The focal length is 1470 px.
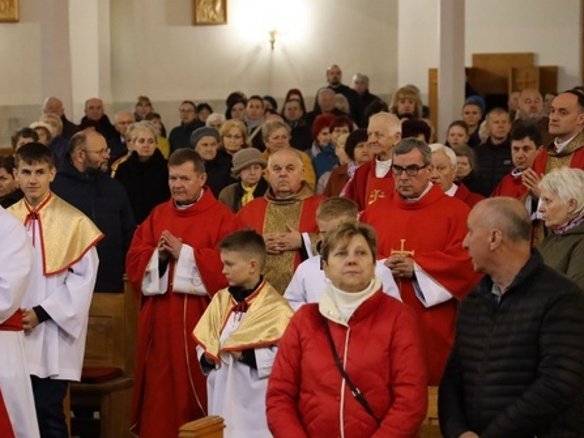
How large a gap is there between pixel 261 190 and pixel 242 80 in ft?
44.6

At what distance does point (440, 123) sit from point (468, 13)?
6254 millimetres

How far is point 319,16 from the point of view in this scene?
22505mm

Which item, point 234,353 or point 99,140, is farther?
point 99,140

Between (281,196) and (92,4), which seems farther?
(92,4)

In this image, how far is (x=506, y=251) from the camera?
15.1 feet

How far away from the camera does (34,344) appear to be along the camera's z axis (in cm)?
615

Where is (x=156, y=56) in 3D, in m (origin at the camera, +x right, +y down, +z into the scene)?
(-2.04, -2.44, 22.07)

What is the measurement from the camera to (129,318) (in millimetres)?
8282

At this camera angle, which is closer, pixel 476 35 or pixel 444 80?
pixel 444 80

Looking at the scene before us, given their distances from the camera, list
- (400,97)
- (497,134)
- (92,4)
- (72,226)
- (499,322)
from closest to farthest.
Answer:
(499,322)
(72,226)
(497,134)
(400,97)
(92,4)

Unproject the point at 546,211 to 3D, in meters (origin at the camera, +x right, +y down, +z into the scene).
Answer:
(1.10, -0.03, 6.39)

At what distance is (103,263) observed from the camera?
8.94 m

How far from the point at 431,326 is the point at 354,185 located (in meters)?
1.59

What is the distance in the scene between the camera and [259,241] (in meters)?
6.43

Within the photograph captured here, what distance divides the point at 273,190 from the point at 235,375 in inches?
52.0

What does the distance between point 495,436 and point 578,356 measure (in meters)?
0.35

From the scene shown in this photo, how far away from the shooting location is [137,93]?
21.9m

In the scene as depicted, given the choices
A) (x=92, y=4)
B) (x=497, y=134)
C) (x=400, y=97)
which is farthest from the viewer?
(x=92, y=4)

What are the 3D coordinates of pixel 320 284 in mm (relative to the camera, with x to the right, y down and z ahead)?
(126, 287, 6446)

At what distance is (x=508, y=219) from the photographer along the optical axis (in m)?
4.61

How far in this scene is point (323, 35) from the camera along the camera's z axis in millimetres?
22485

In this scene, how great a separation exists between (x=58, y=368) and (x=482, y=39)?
54.2 feet
